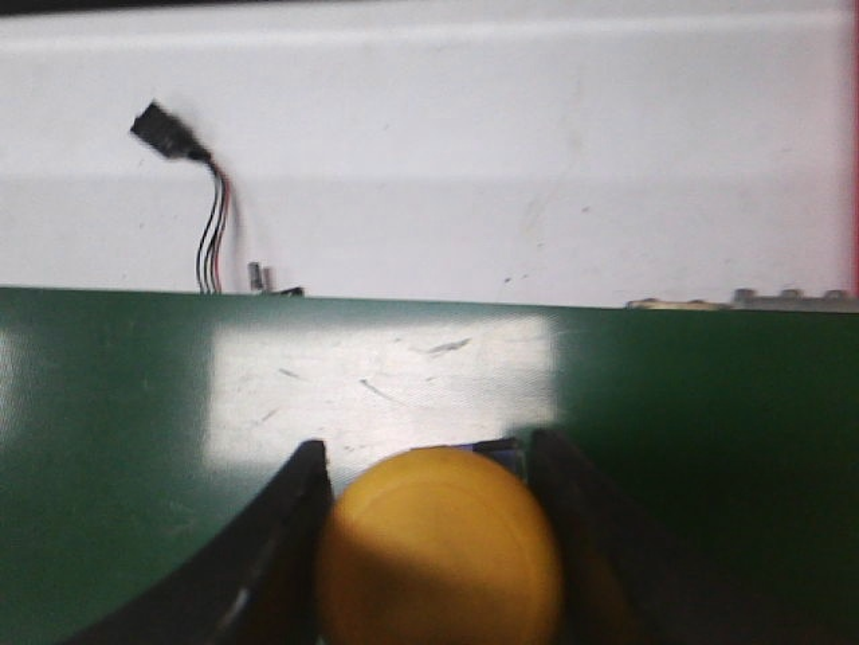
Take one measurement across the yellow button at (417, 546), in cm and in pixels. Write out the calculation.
True size ~ 3.3 cm
Endpoints: (320, 546), (554, 546)
Size in the image = 554 - 320 = 234 px
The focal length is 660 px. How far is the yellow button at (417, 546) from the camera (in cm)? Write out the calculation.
Distance from the camera = focal length * true size / size in the image = 660 * 3.3 / 234 = 9.3 cm
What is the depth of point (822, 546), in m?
0.202
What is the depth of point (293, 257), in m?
0.328
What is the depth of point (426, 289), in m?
0.312
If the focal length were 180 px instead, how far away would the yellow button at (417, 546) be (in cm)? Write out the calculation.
Distance from the camera = focal length * true size / size in the image = 180 * 3.3 / 234 = 2.5 cm
